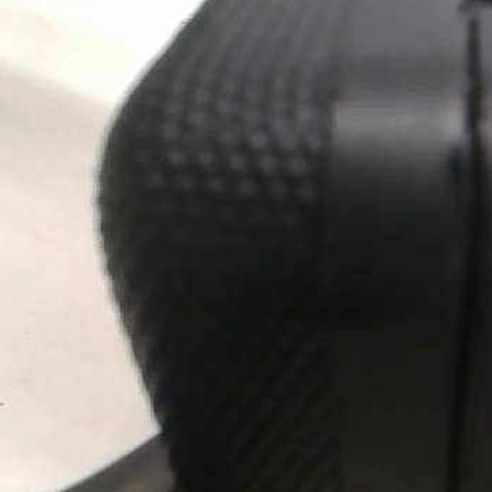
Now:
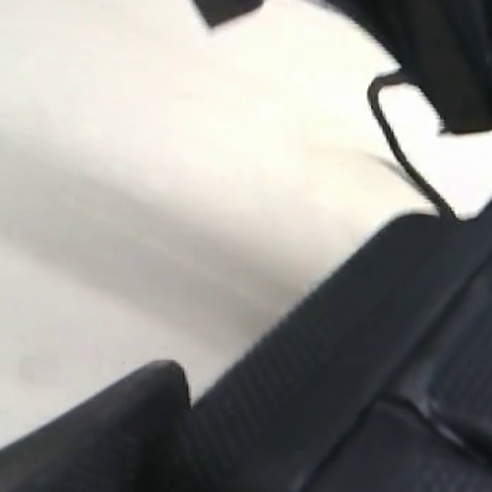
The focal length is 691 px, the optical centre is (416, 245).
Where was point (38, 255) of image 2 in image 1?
out of view
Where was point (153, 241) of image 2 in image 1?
out of view
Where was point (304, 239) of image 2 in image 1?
[34, 131]
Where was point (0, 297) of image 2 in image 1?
out of view
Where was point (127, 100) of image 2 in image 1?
out of view
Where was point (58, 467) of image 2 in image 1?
on the gripper
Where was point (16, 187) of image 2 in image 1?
out of view
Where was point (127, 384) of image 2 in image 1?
on the gripper
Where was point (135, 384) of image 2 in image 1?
on the gripper
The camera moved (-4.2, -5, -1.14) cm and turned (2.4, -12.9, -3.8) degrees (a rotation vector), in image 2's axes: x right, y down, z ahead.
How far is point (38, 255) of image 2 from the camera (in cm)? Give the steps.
In image 1: out of view, so can't triangulate
Estimated depth: about 36.2 cm
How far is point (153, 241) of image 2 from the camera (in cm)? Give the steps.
In image 1: out of view, so can't triangulate
Estimated depth: about 38.7 cm
